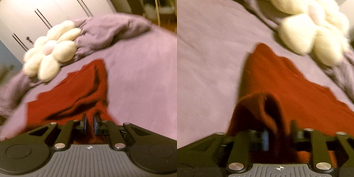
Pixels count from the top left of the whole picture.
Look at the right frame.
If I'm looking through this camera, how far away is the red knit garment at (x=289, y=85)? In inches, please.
Depth: 13.9 inches.
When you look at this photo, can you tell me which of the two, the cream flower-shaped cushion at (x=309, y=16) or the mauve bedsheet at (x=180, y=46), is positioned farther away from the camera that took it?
The farther one is the cream flower-shaped cushion.
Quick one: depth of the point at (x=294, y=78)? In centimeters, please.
That's 38.8 centimeters.
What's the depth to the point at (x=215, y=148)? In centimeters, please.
About 7.8 centimeters from the camera.
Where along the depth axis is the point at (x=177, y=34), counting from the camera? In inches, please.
The depth is 11.1 inches.
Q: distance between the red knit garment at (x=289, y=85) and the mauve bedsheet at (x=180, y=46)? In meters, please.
Just about 0.269 meters.
